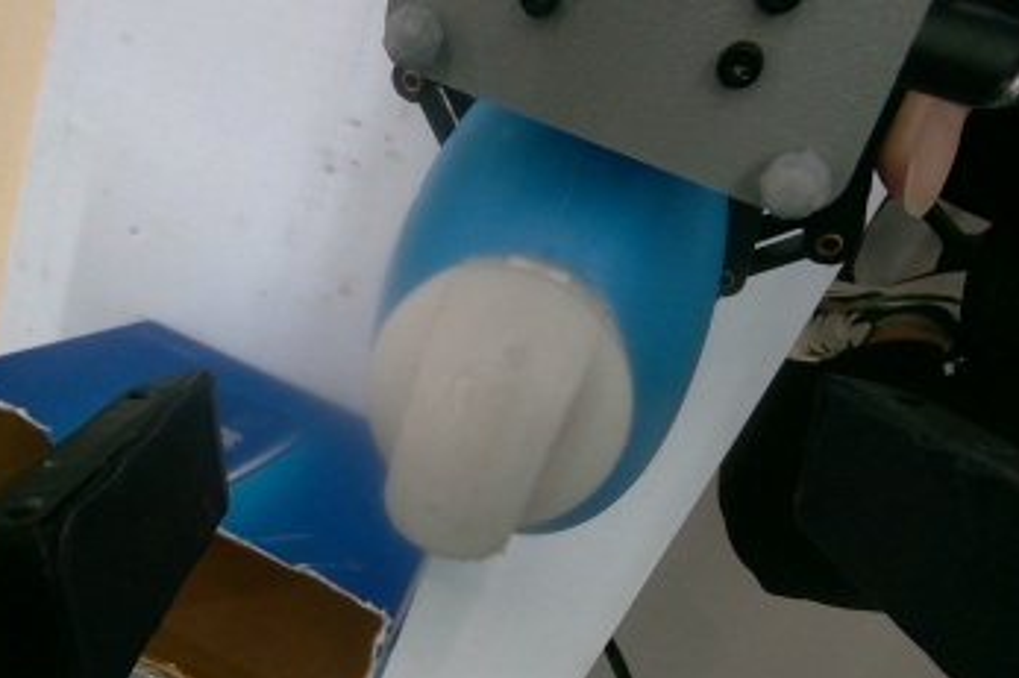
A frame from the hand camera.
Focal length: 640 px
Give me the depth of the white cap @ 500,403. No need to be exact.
56 mm.
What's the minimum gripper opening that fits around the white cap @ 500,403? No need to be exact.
27 mm.
